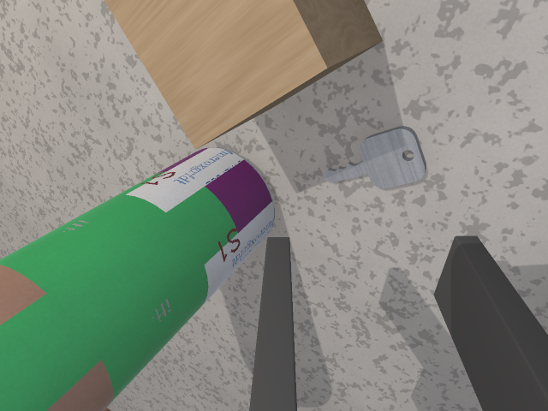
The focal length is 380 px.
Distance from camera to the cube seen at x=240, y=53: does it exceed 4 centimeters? yes
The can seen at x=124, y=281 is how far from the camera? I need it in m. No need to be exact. 0.11 meters
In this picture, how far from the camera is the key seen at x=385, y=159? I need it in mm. 136 millimeters
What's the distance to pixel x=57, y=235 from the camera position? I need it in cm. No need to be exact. 11 centimeters
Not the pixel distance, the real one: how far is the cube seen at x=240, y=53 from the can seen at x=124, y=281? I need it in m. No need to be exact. 0.07 meters
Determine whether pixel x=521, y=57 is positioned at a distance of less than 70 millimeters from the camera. no
